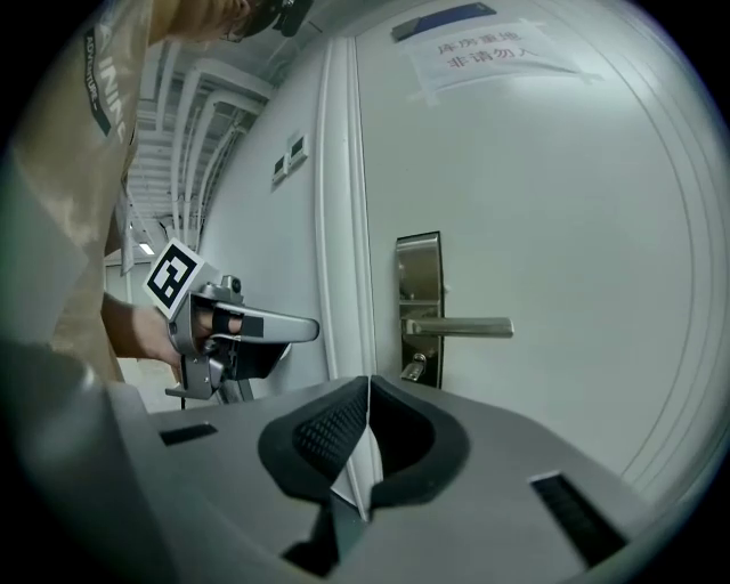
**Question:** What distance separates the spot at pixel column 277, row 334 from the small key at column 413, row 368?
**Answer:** ~18.7 cm

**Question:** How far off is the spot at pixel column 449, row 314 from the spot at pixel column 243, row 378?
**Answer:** ~29.4 cm

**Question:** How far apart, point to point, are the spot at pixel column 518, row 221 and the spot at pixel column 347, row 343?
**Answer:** ~35.3 cm

